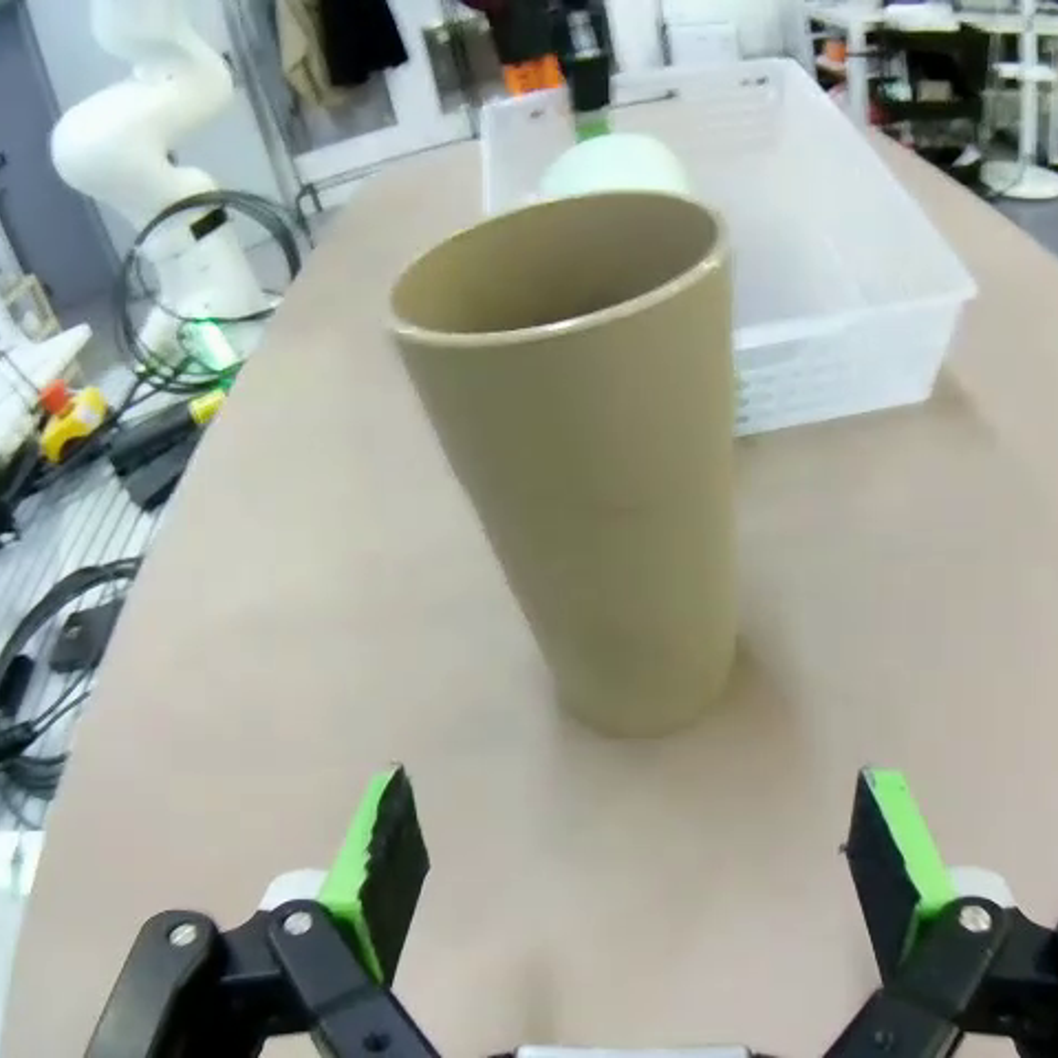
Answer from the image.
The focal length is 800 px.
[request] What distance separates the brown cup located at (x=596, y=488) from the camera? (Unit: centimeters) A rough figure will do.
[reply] 18
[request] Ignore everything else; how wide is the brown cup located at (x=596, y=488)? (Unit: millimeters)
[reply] 71
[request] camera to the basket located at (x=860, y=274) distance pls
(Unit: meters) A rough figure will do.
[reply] 0.43
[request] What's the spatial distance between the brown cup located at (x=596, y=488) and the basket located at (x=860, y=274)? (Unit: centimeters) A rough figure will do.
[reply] 32
